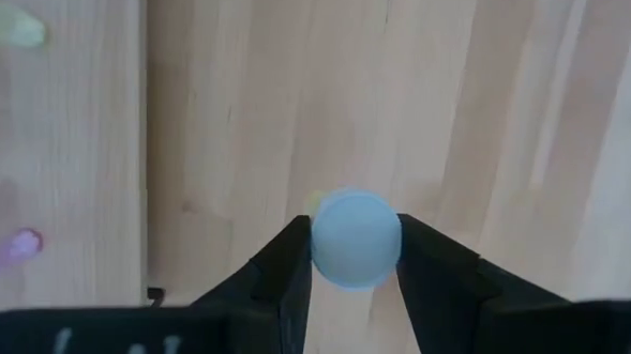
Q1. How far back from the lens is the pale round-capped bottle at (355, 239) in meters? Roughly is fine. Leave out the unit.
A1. 0.09

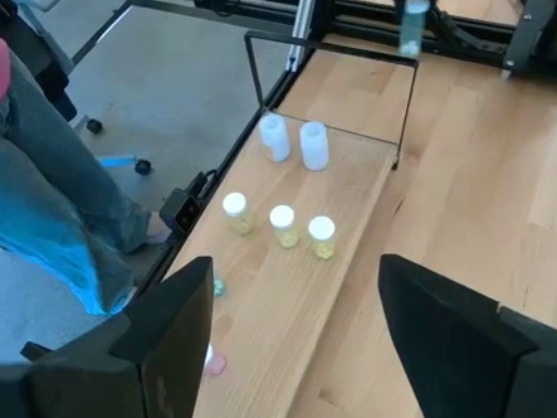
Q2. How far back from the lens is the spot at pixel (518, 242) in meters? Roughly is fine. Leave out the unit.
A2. 0.49

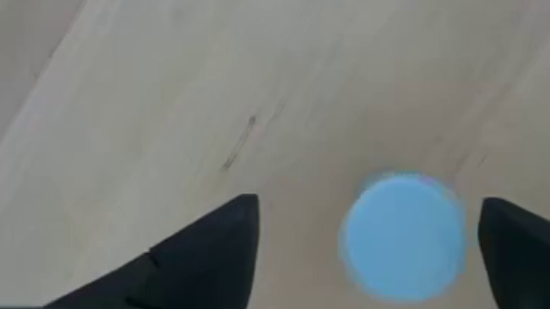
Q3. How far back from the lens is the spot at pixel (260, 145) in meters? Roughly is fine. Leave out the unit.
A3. 0.17

